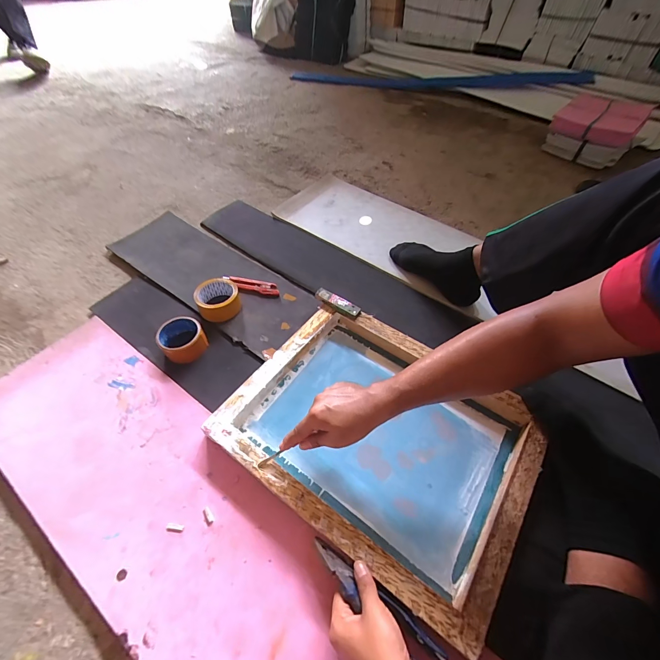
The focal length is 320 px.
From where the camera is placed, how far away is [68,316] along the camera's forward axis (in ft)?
2.389

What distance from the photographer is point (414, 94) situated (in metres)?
1.450

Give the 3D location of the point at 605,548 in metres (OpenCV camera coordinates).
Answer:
(0.363, 0.287, 0.421)

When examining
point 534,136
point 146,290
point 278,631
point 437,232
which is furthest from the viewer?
point 534,136

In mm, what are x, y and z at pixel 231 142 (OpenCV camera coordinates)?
(-373, -708, 1206)

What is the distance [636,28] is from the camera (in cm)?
120.8

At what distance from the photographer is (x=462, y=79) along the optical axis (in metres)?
1.472

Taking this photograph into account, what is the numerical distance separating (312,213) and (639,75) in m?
1.482

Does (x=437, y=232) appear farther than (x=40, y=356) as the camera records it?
Yes

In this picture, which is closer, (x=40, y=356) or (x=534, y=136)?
(x=40, y=356)

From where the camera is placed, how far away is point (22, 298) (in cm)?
75.1

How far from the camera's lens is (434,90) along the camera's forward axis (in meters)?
1.466

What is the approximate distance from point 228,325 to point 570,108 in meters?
1.334

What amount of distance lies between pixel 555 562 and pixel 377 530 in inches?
9.51

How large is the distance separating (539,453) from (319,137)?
1.177m

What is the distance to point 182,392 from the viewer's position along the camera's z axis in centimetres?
60.3

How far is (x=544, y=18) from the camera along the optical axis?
131.9 centimetres

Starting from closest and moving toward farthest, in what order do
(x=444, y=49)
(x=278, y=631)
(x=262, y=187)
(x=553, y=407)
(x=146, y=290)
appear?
(x=278, y=631)
(x=553, y=407)
(x=146, y=290)
(x=262, y=187)
(x=444, y=49)

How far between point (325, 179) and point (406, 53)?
45.09 inches

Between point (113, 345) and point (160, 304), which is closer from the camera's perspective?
point (113, 345)

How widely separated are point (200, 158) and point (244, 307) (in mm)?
741

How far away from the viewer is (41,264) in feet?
2.676

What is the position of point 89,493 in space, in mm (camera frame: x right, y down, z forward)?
(-374, 254, 497)
